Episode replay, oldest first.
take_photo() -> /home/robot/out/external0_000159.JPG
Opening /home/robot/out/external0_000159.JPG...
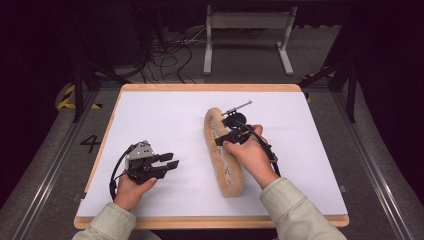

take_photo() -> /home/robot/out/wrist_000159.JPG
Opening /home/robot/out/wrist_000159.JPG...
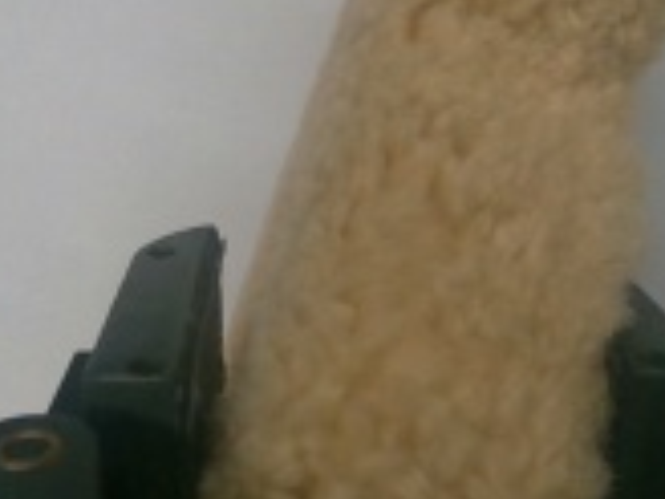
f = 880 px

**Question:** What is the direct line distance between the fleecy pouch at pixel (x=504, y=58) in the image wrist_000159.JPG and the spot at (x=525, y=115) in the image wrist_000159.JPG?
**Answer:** They're about 0.6 centimetres apart.

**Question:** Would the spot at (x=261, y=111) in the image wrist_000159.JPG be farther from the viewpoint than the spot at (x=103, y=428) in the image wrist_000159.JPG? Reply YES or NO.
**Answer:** YES.

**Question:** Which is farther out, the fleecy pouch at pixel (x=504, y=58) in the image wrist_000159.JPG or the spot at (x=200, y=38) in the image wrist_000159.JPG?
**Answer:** Probably the spot at (x=200, y=38) in the image wrist_000159.JPG.

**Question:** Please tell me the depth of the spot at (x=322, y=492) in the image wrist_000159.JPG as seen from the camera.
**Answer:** About 7.4 centimetres from the camera.

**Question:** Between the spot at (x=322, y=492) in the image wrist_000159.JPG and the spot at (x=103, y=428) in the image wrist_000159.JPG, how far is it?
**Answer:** Best guess: 1.9 centimetres.

